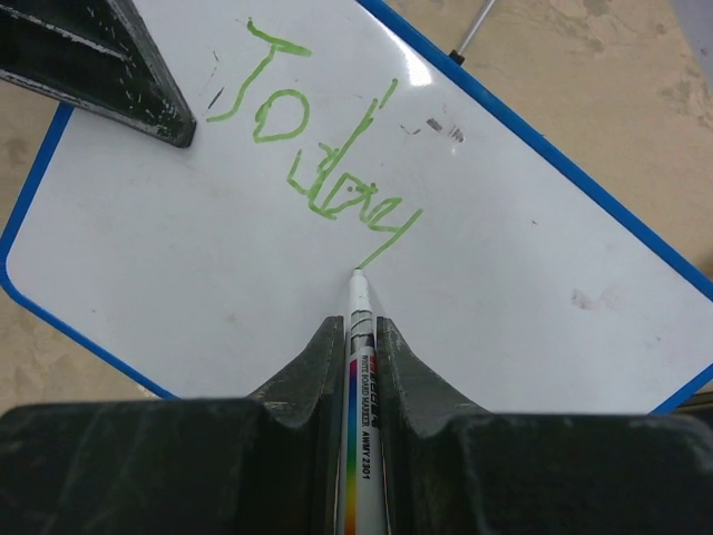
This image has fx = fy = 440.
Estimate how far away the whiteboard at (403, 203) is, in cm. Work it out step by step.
Actual span ≈ 25.8 cm
Edge pixels: (26, 186), (630, 214)
Apparent span = √((630 - 26)² + (214 - 186)²) = 605 px
Depth = focal length × actual span / apparent span = 440 × 25.8 / 605 = 18.8 cm
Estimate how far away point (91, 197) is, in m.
0.192
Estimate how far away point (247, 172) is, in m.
0.182
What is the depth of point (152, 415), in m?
0.033
